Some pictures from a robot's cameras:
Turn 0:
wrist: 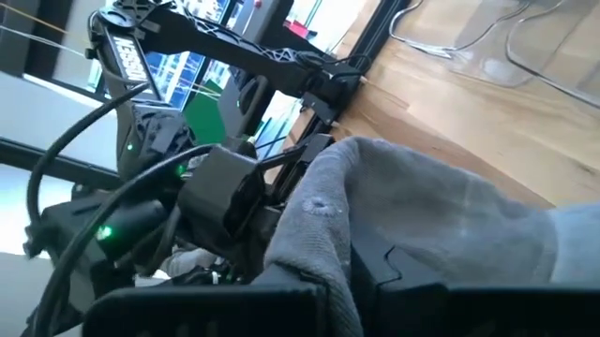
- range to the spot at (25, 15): 260.2 centimetres.
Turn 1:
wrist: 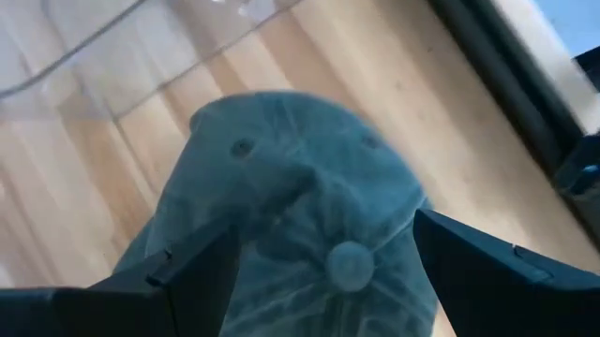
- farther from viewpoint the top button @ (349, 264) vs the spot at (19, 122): The spot at (19, 122).
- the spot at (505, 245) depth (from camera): 7.6 centimetres.
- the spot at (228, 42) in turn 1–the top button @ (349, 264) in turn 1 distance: 17.7 centimetres.
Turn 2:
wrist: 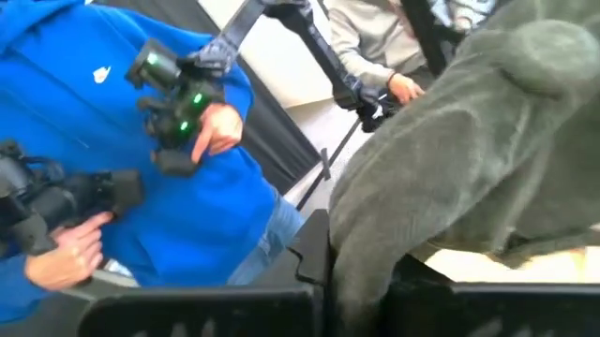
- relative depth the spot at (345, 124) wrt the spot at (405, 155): 309.2 centimetres.
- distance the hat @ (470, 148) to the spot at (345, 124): 315.0 centimetres.
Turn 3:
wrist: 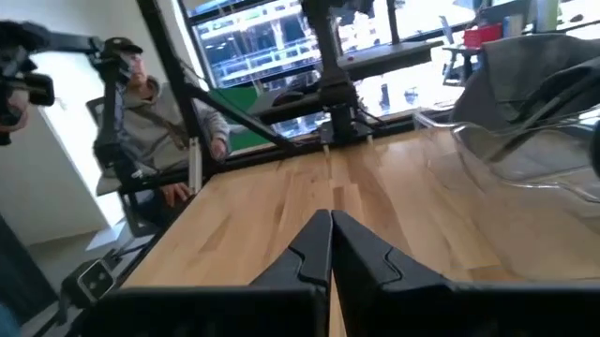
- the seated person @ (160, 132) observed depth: 159.9 centimetres.
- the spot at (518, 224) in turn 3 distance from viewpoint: 34.7 centimetres.
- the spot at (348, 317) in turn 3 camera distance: 8.2 centimetres.
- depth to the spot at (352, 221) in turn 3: 9.2 centimetres.
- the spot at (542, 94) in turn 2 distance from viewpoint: 8.0 centimetres.
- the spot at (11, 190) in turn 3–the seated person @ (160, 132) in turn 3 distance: 219.3 centimetres.
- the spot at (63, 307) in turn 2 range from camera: 145.8 centimetres.
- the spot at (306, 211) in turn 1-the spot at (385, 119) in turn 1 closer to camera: The spot at (306, 211) in turn 1.
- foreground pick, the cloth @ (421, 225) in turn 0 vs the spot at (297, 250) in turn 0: The spot at (297, 250) in turn 0.
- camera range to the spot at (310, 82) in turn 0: 61.7 centimetres.
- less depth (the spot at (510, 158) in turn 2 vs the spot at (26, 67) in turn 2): The spot at (510, 158) in turn 2.
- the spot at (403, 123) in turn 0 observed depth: 49.2 centimetres.
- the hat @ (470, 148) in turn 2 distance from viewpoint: 7.4 centimetres.
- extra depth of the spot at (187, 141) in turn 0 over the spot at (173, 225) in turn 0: 6.7 centimetres.
